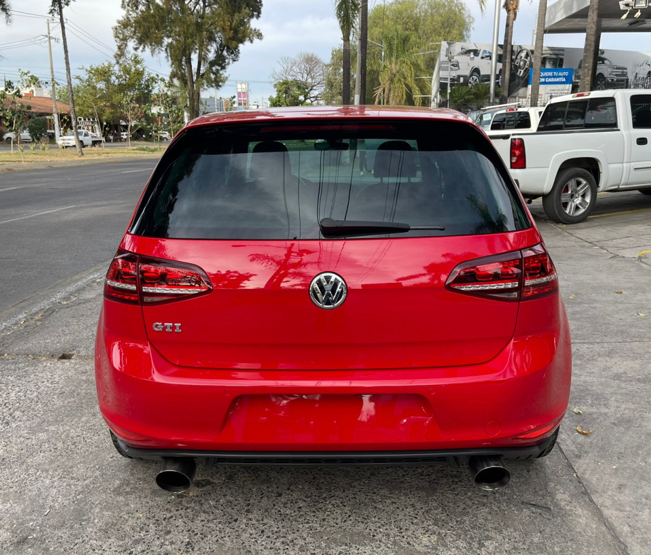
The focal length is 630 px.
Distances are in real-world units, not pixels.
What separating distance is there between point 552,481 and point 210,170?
2145mm

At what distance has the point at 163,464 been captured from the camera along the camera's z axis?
8.42 ft

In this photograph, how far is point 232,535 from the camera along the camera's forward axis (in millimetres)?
2652

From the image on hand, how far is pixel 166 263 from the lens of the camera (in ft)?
7.71

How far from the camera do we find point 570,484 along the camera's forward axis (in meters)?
2.98

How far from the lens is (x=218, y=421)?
2351 millimetres

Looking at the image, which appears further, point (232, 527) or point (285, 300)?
point (232, 527)

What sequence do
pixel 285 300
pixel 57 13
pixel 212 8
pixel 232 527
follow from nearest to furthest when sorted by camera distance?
pixel 285 300, pixel 232 527, pixel 57 13, pixel 212 8

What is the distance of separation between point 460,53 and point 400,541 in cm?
5765

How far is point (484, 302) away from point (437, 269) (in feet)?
0.72

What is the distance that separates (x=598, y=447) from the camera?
3.31 metres

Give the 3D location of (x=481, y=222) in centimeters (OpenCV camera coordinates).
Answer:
(59, -21, 241)

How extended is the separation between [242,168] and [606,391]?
280 centimetres

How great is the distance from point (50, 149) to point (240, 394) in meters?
54.8

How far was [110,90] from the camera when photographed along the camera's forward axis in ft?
209

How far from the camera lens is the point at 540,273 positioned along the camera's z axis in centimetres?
244

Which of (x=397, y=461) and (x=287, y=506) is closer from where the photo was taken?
(x=397, y=461)

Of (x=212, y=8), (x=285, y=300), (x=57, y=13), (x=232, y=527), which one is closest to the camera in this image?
(x=285, y=300)

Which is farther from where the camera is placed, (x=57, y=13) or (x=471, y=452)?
(x=57, y=13)

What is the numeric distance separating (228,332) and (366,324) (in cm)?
51

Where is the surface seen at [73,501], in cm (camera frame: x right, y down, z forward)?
(-115, 102, 289)

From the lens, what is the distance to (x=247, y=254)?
2301 millimetres

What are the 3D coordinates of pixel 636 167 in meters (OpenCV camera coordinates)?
(5.13, -1.81, 10.44)
